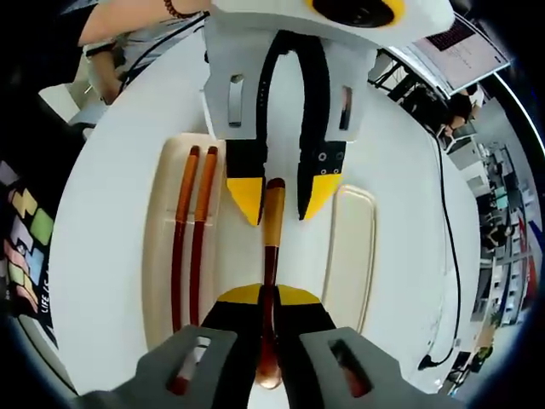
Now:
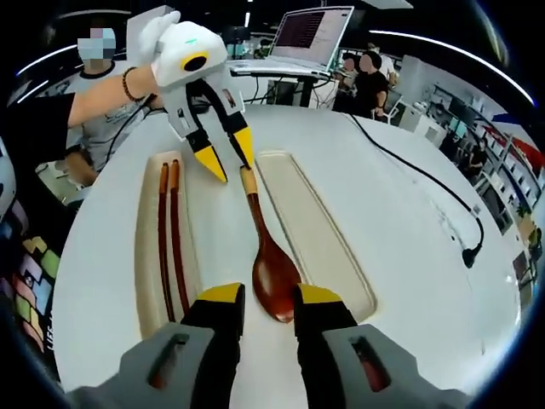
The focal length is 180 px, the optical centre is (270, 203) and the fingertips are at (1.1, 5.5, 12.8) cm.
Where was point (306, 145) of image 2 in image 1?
[396, 200]
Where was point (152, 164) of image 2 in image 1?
[173, 147]
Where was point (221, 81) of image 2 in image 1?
[352, 71]
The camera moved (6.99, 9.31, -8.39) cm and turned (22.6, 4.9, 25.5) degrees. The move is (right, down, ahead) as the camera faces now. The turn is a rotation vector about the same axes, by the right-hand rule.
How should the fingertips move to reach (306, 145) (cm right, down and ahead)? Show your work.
In image 1: (396, 200)
Lens distortion: too large to triangulate
Depth by eye ≈ 29.6 cm
Right of the camera ≈ 6.4 cm
Down from the camera ≈ -10.1 cm
From the fingertips = (right, down, depth) − fingertips = (6.4, -10.1, 29.6) − (1.1, 5.5, 12.8) = (5.3, -15.6, 16.8) cm
Between the fingers? no
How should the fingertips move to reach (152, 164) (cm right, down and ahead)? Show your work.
In image 1: (173, 147)
Lens distortion: large, but it has little effect on this depth
Corrected for the turn = (173, 147) rotated by (-22.6, -4.9, -25.5) degrees = (152, 270)
Parallax in y = 270 − 164 = 106 px
Pixels from centre = 270 − 203 = 67 px
Depth = (focal length × move down − pixels from centre × move ahead) / parallax = (180 × 9.31 − 67 × (-8.39)) / 106 = (1675.8 − (-562.13)) / 106 = 2237.93 / 106 = 21.1 cm
Right of the camera ≈ -16.5 cm
Down from the camera ≈ -5.6 cm
From the fingertips = (right, down, depth) − fingertips = (-16.5, -5.6, 21.1) − (1.1, 5.5, 12.8) = (-17.6, -11.1, 8.3) cm
Between the fingers? no
